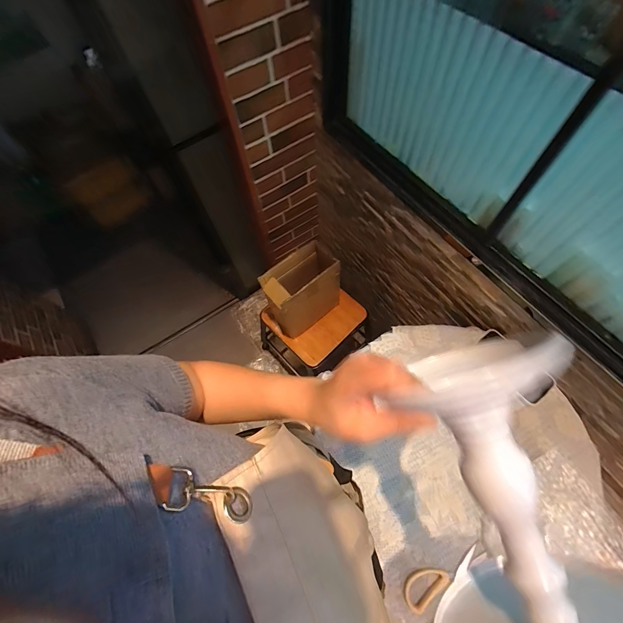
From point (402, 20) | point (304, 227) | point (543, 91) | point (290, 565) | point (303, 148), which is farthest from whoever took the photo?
point (304, 227)

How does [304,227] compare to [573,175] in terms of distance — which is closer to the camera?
[573,175]

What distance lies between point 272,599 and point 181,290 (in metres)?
2.089

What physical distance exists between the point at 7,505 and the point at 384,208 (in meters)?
0.836

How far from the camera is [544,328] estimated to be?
2.020 ft

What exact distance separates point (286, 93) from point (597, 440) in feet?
3.498

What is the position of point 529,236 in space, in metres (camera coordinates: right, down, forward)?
(0.414, -0.143, 0.590)

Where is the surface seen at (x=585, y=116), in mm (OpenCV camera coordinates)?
(368, -263, 415)

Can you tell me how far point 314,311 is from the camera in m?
1.046

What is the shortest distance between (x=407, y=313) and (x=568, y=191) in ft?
1.924

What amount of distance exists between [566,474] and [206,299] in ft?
6.163

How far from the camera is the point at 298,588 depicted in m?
0.204

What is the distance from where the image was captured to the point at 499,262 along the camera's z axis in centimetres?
66.2

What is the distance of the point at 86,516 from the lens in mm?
147

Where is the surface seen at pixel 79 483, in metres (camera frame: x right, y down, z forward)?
(-0.116, 0.086, 0.156)

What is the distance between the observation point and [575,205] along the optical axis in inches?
19.51

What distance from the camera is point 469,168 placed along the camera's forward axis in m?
0.631

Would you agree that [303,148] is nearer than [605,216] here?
No

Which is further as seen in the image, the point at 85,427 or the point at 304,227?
the point at 304,227

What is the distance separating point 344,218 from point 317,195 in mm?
184

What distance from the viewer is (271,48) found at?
0.678 m

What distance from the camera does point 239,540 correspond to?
19.7 centimetres

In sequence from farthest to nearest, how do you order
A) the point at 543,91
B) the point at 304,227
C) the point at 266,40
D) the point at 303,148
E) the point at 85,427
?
1. the point at 304,227
2. the point at 303,148
3. the point at 266,40
4. the point at 543,91
5. the point at 85,427
